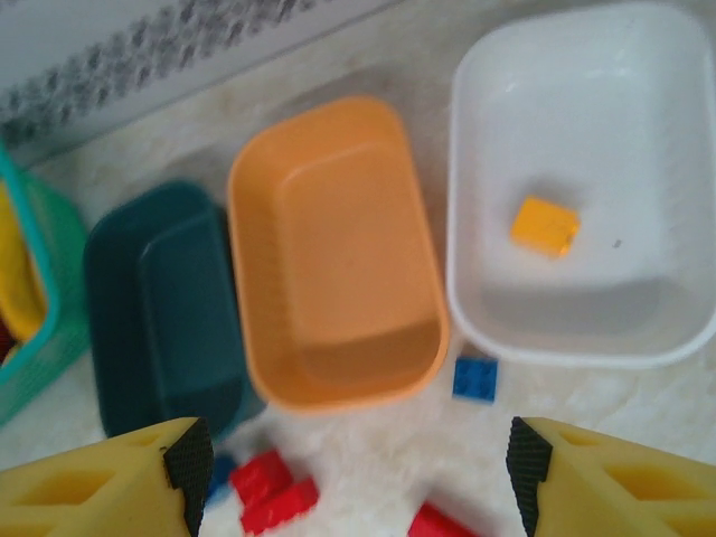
[request] Keeping the gripper still, would the white container at pixel (583, 106) need to go left to be in line with it? Write 1 for yes and 0 for no.
[reply] 1
[request] In the camera image, which side of the blue lego at pixel (476, 374) is the hand on: right or left?
[reply] left
[request] To drag the white container at pixel (583, 106) across to the blue lego at pixel (476, 374), does it go up or down in the image?
[reply] down
[request] how far and which way, in camera directions (left/right, up/down, forward/back), is the yellow brick at pixel (545, 228) from the blue lego at pixel (476, 374)? I need it in millimeters.
[reply] right by 47 mm, up by 110 mm and back by 15 mm
